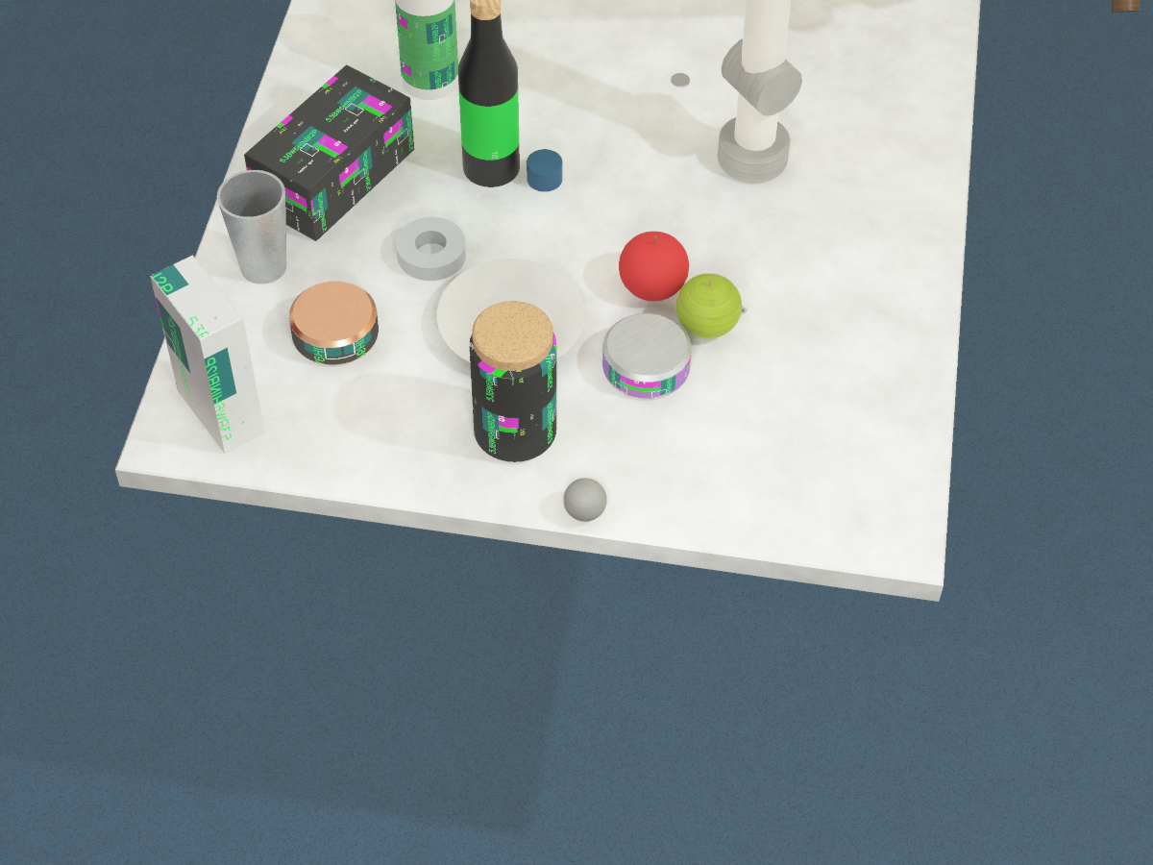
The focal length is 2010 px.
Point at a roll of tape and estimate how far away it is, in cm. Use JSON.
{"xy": [430, 262], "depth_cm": 201.0}
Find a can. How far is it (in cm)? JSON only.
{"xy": [647, 356], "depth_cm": 191.8}
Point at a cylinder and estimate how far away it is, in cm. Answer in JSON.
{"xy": [544, 170], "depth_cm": 207.9}
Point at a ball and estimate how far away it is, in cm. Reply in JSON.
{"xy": [585, 500], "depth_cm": 181.5}
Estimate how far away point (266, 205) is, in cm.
199.4
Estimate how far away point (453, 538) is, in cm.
261.9
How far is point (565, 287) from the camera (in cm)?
199.5
